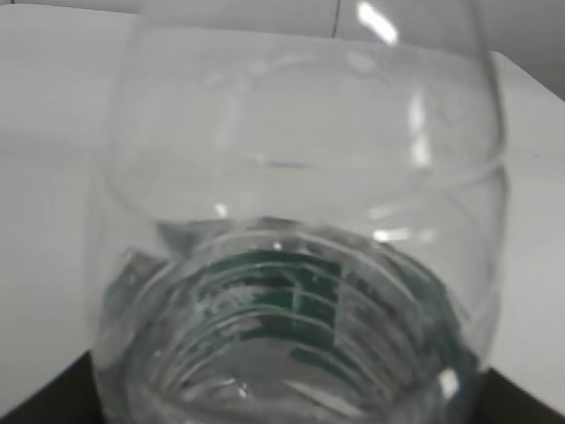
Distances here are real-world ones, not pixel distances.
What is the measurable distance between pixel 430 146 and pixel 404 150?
0.085 ft

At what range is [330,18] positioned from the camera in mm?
636

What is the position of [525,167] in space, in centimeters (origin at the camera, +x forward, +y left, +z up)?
(37.2, -17.3, 3.2)

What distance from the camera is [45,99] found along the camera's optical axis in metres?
0.396

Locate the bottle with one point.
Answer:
[294,270]

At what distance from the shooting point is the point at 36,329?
0.201 m

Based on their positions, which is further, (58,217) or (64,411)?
(58,217)

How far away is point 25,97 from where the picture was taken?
396 millimetres

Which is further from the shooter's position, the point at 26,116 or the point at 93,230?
the point at 26,116

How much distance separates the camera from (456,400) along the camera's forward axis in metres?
0.085

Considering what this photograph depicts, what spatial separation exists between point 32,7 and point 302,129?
451 mm

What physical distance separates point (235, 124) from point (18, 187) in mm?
169

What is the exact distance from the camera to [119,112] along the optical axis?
0.390 metres

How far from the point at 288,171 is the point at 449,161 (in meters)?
0.124

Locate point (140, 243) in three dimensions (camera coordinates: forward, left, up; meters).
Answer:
(0.256, 0.072, -0.016)

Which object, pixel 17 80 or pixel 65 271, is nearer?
pixel 65 271

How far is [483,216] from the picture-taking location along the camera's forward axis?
32.0 cm

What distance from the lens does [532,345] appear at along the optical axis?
220 millimetres
